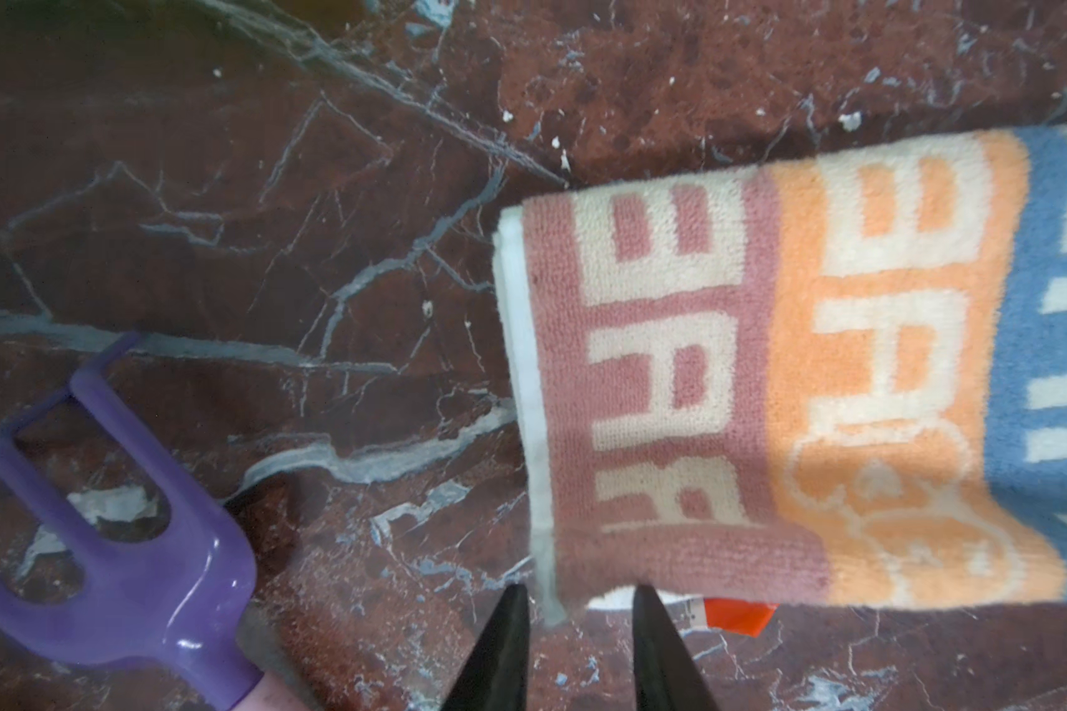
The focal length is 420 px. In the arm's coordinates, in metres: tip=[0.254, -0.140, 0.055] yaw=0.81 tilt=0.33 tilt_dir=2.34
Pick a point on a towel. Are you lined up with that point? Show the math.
Towel: pixel (847, 362)
Going straight down, the gripper lands at: (575, 511)
Error right in the picture ≈ 0.076 m
Error up in the picture ≈ 0.050 m
Picture right, in the arm's axes = (cos(yaw), sin(yaw)) = (cos(0.81), sin(0.81)) = (0.689, 0.724)
Picture up, in the arm's axes = (-sin(yaw), cos(yaw)) = (-0.724, 0.689)
Move = error right × picture right + error up × picture up = 0.076 × (0.689, 0.724) + 0.050 × (-0.724, 0.689) = (0.016, 0.089) m
Target = tip + move = (0.254, -0.140) + (0.016, 0.089) = (0.270, -0.051) m
Distance to move = √(0.016² + 0.089²) = 0.090 m
Lined up (within 0.02 m)? 0.090 ≥ 0.02, so no
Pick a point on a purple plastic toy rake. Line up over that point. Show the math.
Purple plastic toy rake: pixel (157, 606)
Going straight down, the gripper lands at: (575, 511)
Error right in the picture ≈ -0.123 m
Error up in the picture ≈ -0.017 m
Picture right, in the arm's axes = (cos(yaw), sin(yaw)) = (cos(0.81), sin(0.81)) = (0.689, 0.724)
Picture up, in the arm's axes = (-sin(yaw), cos(yaw)) = (-0.724, 0.689)
Move = error right × picture right + error up × picture up = -0.123 × (0.689, 0.724) + (-0.017) × (-0.724, 0.689) = (-0.072, -0.101) m
Target = tip + move = (0.254, -0.140) + (-0.072, -0.101) = (0.182, -0.241) m
Distance to move = √((-0.072)² + (-0.101)²) = 0.124 m
Already lined up (within 0.02 m)? 0.124 ≥ 0.02, so no
